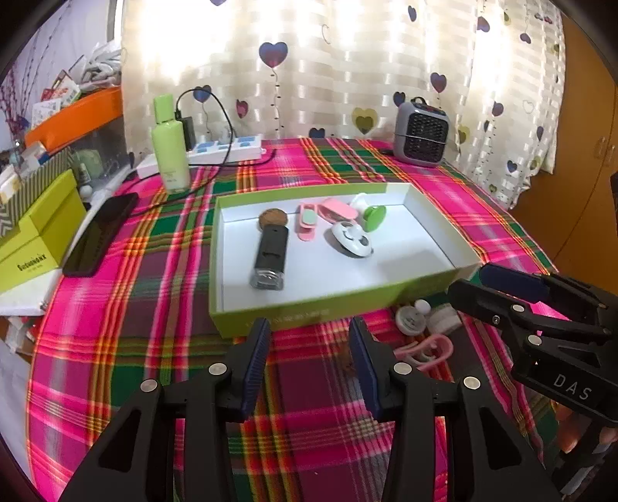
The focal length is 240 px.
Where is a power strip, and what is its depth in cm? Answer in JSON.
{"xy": [245, 148], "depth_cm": 37.9}
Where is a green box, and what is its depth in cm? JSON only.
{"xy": [421, 253], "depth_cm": 24.0}
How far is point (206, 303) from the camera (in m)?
0.185
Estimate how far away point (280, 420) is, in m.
0.128
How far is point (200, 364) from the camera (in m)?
0.149
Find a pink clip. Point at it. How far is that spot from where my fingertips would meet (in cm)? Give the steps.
Where the fingertips would meet: at (308, 324), depth ~ 13.1 cm
Pink clip: at (331, 209), depth ~ 24.8 cm
Ahead = object depth - fingertip depth = 24.8 - 13.1 = 11.7 cm
Right of the fingertips ~ 2.4 cm
Down from the fingertips ~ -9.1 cm
Total distance = sqrt(ahead**2 + right**2 + down**2) = sqrt(11.7**2 + 2.4**2 + (-9.1)**2) = 15.0 cm
